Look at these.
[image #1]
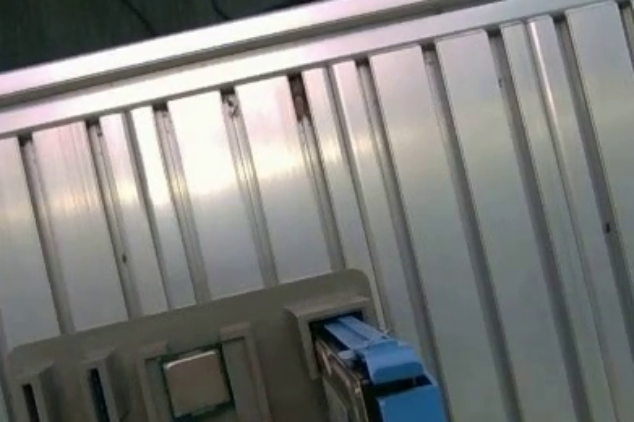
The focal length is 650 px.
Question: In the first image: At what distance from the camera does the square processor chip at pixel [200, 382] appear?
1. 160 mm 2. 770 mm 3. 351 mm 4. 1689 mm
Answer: 3. 351 mm

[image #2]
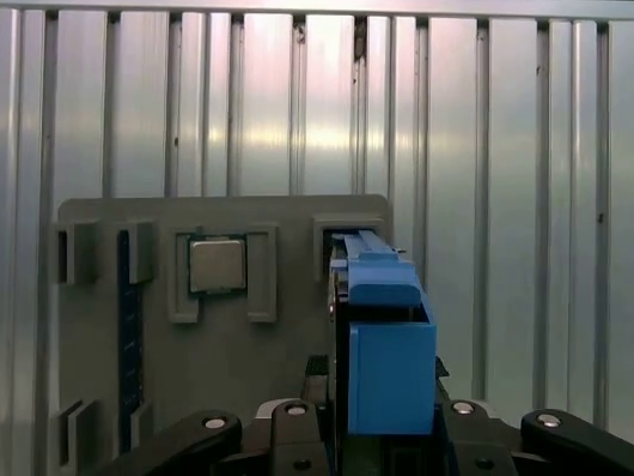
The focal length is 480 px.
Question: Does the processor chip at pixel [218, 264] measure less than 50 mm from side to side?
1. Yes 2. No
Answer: 1. Yes

